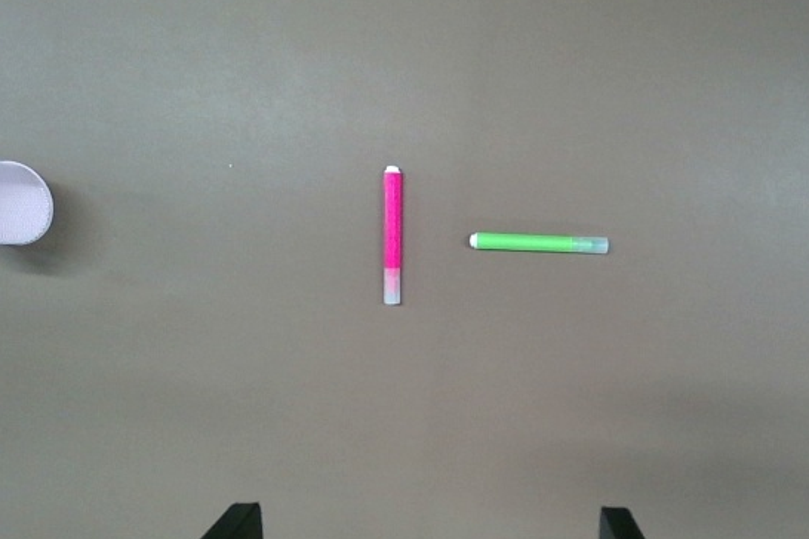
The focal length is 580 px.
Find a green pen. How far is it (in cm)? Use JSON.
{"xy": [482, 240], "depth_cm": 55.7}
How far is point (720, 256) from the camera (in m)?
0.560
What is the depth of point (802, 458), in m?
0.592
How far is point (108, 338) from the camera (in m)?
0.590
